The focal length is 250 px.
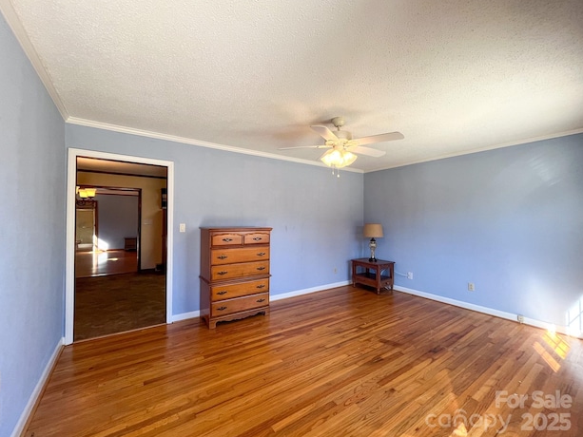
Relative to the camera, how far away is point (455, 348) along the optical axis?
2.68 m

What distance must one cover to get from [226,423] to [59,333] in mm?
2155

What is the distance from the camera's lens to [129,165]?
4908 mm

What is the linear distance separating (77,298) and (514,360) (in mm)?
5954

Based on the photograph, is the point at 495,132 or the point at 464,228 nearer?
the point at 495,132

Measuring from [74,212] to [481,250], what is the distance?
5.32 meters

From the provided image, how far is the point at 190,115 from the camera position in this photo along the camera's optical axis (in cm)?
260

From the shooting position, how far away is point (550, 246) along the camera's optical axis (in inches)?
124

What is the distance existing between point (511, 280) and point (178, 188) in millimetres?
4691

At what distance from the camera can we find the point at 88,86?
2.05 metres

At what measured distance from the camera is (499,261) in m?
3.57

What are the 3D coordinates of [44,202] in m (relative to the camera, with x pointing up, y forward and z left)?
(0.13, 2.00, 2.00)

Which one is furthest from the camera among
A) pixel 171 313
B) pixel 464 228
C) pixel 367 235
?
pixel 367 235

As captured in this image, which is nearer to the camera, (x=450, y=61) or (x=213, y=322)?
(x=450, y=61)

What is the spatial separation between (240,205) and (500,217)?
3.75 meters

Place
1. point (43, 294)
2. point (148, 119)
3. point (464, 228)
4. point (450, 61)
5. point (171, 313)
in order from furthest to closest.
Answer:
1. point (464, 228)
2. point (171, 313)
3. point (148, 119)
4. point (43, 294)
5. point (450, 61)

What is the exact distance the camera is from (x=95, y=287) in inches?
191

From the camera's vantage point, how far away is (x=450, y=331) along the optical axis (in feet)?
10.1

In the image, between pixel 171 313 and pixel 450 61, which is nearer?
pixel 450 61

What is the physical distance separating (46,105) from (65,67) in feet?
1.45

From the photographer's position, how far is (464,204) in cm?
393

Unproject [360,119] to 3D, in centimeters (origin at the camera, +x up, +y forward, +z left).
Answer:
(105, 265, -73)

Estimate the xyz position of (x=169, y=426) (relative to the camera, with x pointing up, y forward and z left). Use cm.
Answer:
(-135, 162, 79)
